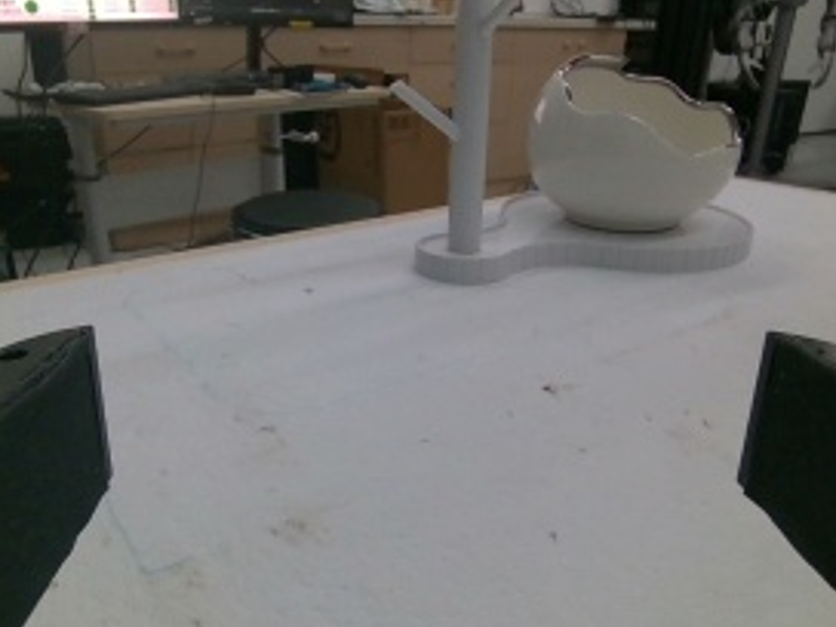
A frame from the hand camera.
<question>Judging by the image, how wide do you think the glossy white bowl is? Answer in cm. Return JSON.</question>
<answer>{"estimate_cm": 12.3}</answer>
